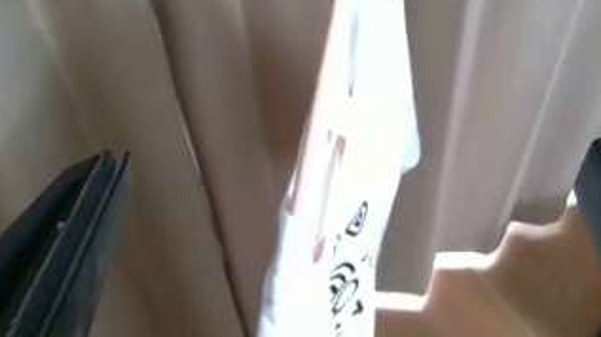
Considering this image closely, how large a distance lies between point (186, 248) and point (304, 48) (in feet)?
1.211

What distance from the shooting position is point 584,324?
1362 mm

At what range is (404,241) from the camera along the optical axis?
128.3 cm

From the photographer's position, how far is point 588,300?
1.410 meters

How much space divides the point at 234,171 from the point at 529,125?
620 mm

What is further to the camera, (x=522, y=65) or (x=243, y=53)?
(x=522, y=65)

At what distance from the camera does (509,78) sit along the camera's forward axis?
106.7 cm

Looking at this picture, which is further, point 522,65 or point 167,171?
point 522,65

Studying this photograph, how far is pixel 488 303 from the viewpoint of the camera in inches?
55.97

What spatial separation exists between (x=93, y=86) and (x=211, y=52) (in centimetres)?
14.4

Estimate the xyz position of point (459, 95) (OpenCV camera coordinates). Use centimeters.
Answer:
(27.0, -12.1, 103.3)

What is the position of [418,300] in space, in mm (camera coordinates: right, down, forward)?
(280, 312, 1433)

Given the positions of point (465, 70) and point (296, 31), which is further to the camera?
point (465, 70)

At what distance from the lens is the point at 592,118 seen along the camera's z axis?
1.290m

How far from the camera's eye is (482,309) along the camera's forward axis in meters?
1.411

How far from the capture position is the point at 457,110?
3.479 feet

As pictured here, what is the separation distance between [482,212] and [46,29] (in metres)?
0.998

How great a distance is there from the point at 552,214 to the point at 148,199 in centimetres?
108.2

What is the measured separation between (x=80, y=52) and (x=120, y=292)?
0.423 metres

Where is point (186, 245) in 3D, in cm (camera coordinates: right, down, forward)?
(-17.5, 12.1, 95.8)

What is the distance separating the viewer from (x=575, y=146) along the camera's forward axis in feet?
4.399
